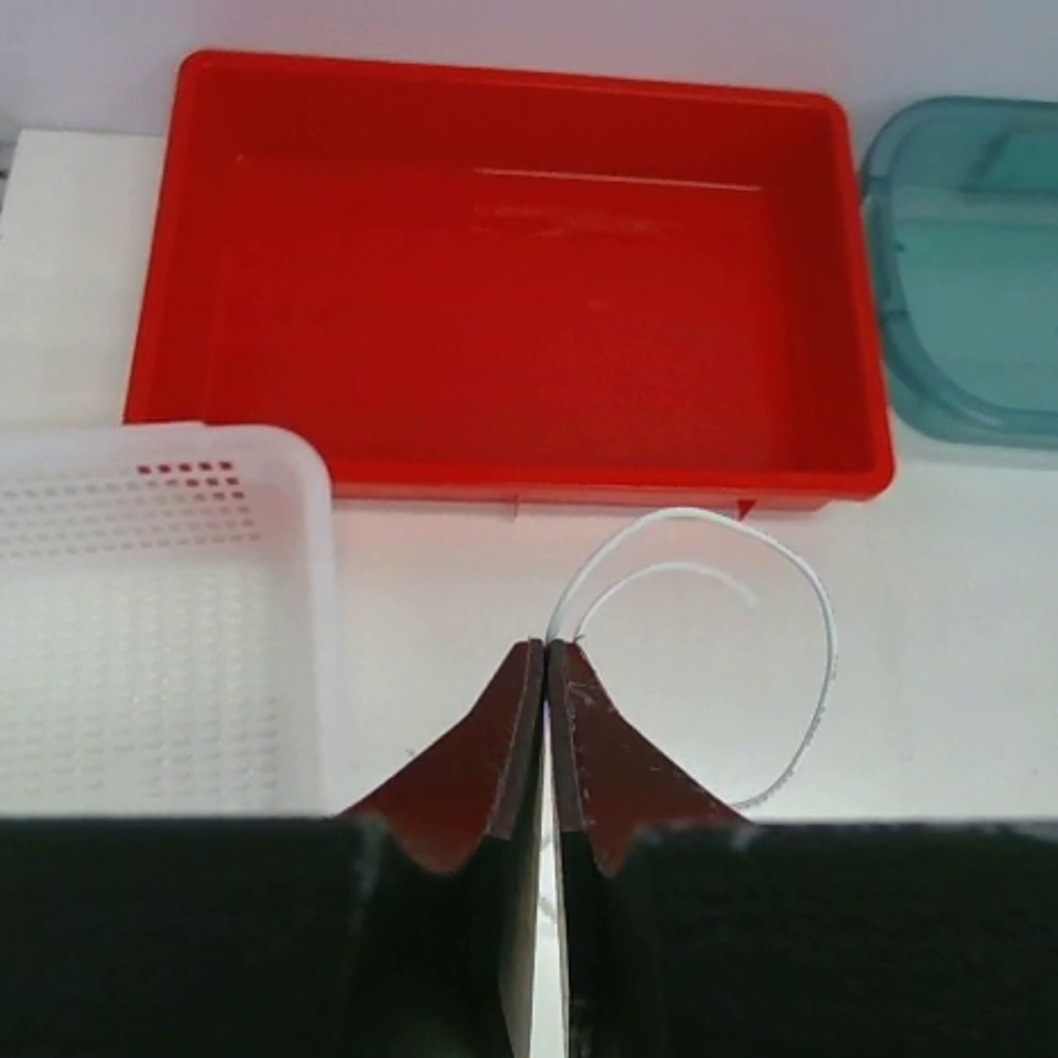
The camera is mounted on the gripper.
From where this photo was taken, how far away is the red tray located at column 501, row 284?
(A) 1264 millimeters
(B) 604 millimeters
B
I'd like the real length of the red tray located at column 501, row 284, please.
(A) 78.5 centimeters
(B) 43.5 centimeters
B
